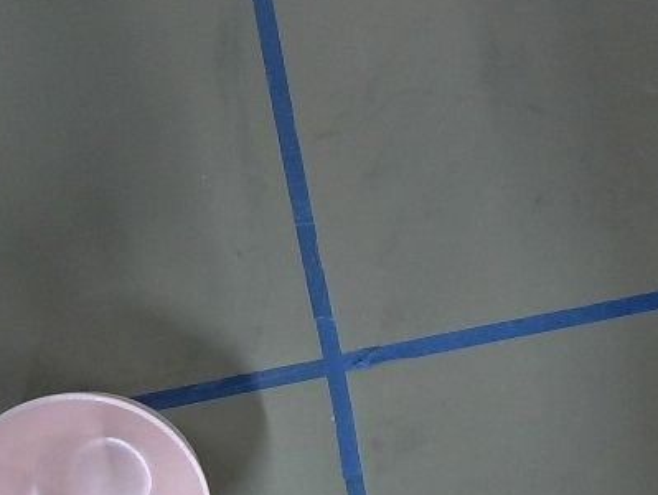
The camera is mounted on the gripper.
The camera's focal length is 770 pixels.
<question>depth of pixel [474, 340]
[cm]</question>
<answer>In this image, the depth of pixel [474, 340] is roughly 40.4 centimetres.</answer>
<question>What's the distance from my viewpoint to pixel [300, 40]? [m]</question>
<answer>The distance from the camera to pixel [300, 40] is 0.395 metres.</answer>
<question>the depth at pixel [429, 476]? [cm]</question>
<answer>In this image, the depth of pixel [429, 476] is roughly 40.4 centimetres.</answer>
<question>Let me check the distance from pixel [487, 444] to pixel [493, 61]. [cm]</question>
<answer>Pixel [487, 444] and pixel [493, 61] are 20.2 centimetres apart.</answer>
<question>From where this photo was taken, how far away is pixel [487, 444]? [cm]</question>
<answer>Pixel [487, 444] is at a depth of 40.5 centimetres.</answer>
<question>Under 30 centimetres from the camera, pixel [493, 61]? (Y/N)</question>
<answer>N</answer>
